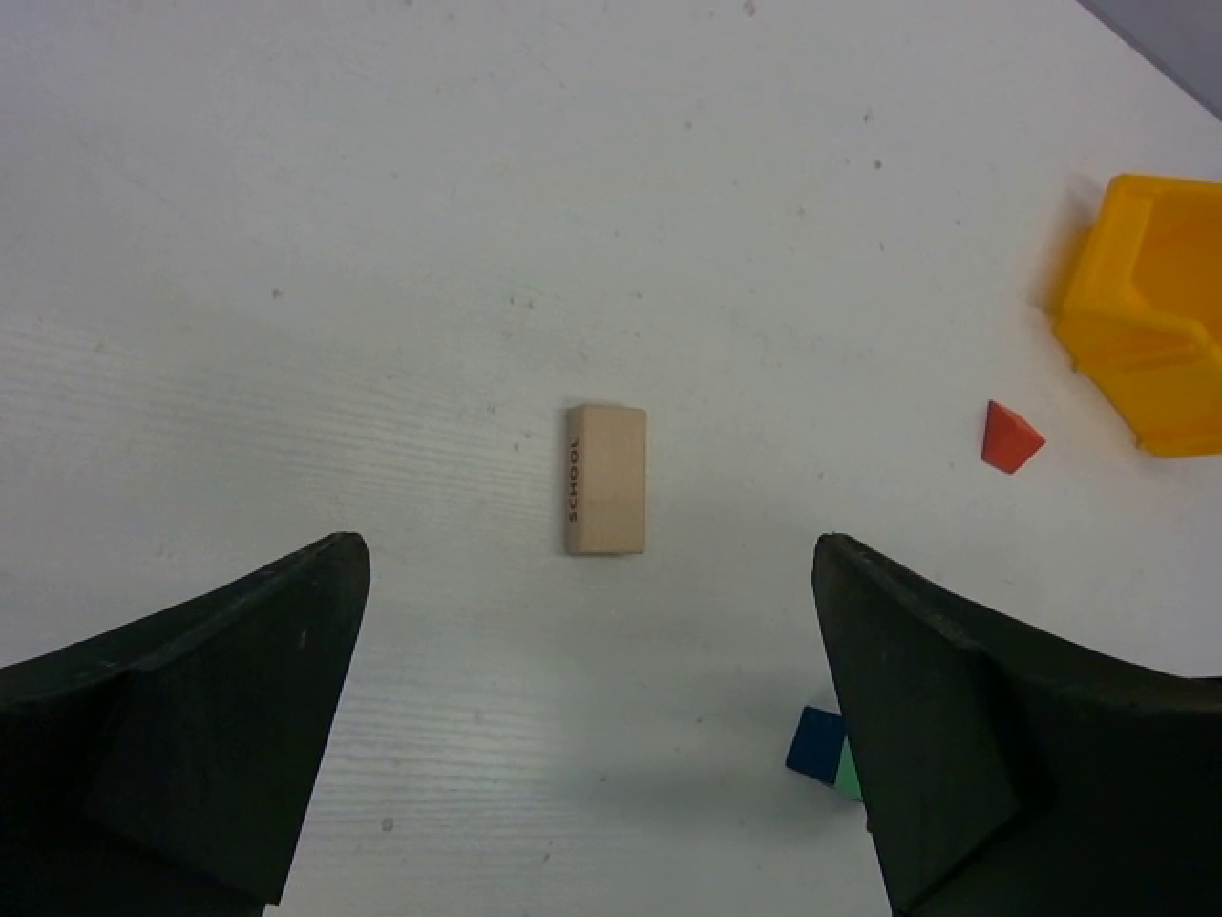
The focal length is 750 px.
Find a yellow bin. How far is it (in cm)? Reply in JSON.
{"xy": [1138, 314], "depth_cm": 43.6}
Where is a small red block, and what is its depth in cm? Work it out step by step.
Location: (1012, 440)
Edge pixels: (988, 423), (1027, 462)
Size in the image = sqrt((1027 - 988)^2 + (462 - 423)^2) = 55 px
Real size ≈ 3.3 cm
Distance = focal length * real size / size in the image = 750 * 3.3 / 55 = 45.0 cm
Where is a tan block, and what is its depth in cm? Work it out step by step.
Location: (604, 486)
Edge pixels: (604, 553), (606, 406)
Size in the image = sqrt((606 - 604)^2 + (553 - 406)^2) = 147 px
Real size ≈ 5.9 cm
Distance = focal length * real size / size in the image = 750 * 5.9 / 147 = 30.1 cm
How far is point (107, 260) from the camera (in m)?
0.23
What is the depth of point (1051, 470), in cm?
47.4
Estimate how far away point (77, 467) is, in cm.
22.4
